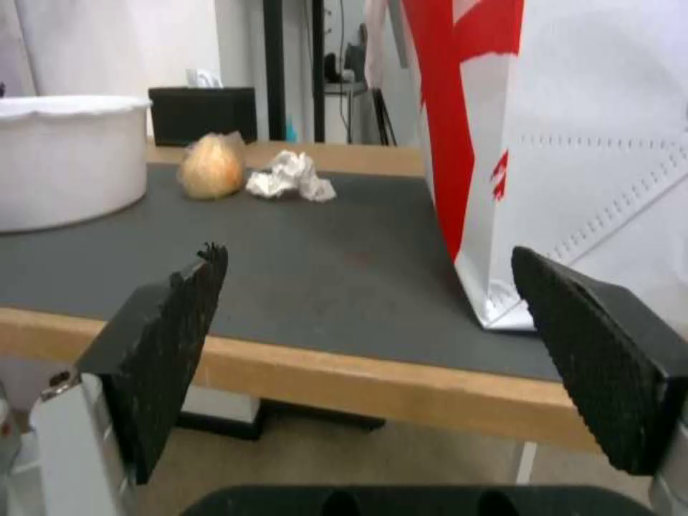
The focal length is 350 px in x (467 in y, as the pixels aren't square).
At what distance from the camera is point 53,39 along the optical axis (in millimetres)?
897

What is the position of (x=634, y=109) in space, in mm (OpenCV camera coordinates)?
(164, -63, 198)

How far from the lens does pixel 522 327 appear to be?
24.5 cm

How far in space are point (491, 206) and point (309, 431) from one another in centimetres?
112.3

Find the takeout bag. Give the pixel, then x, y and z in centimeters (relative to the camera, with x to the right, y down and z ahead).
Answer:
(574, 142), at (13.6, -5.1, 20.7)

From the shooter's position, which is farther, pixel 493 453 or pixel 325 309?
pixel 493 453

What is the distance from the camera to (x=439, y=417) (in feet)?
0.744

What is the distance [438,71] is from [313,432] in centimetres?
112.4

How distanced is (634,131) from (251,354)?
25.8 centimetres

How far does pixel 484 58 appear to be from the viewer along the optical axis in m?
0.219

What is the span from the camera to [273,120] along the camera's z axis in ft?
3.317

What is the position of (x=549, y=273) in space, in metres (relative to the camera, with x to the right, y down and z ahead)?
(0.061, 0.004, 0.104)

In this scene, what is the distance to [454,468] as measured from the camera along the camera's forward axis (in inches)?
43.64

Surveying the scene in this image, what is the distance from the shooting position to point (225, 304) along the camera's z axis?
281mm

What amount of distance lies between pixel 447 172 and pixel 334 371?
0.138 m

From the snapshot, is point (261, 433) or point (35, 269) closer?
point (35, 269)

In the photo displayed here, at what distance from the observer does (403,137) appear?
3.027 meters

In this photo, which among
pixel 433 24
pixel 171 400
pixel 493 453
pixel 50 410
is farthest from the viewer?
pixel 493 453
